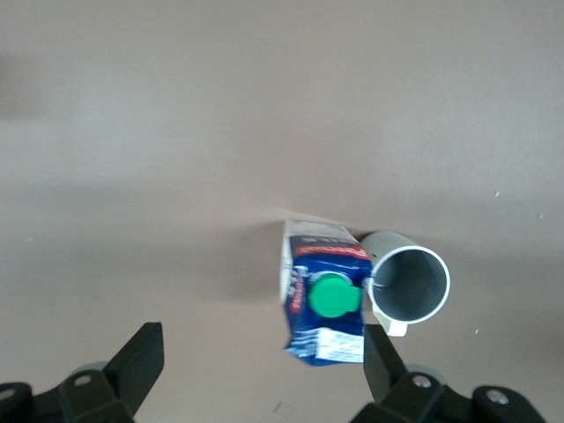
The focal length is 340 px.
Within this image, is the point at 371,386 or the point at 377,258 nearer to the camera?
the point at 371,386

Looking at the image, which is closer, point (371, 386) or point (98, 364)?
point (371, 386)

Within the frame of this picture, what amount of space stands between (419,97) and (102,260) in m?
0.45

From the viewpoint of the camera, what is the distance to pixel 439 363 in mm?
461

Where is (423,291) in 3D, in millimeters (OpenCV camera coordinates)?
(157, 86, 385)

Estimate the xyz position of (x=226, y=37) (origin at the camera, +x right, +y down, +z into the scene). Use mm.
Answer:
(-69, -211, 402)

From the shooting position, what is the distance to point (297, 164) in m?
0.42

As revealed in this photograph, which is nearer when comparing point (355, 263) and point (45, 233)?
point (355, 263)

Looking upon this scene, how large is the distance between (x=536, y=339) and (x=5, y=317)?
715mm

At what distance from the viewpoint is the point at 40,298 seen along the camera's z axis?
0.45 metres

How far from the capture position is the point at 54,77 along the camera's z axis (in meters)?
0.41

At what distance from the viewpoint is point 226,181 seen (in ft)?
1.40

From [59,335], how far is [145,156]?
0.27 metres

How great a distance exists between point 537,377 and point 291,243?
422 millimetres

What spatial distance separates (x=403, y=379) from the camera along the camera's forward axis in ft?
0.35

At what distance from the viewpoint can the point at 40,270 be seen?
17.60 inches

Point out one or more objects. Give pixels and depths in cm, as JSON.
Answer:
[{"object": "carton", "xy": [325, 305], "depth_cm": 24.3}, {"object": "cup", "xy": [408, 282], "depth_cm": 42.0}]

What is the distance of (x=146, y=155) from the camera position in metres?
0.42
